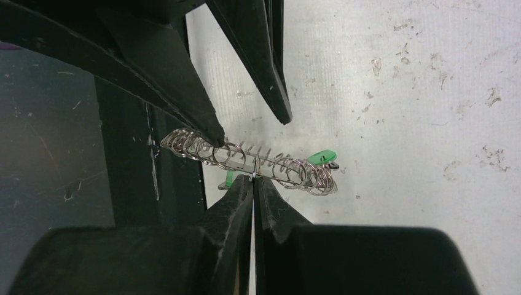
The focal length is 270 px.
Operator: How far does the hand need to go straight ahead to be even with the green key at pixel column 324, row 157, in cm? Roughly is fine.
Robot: Approximately 12 cm.
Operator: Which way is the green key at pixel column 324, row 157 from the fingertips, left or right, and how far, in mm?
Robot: Right 84 mm.
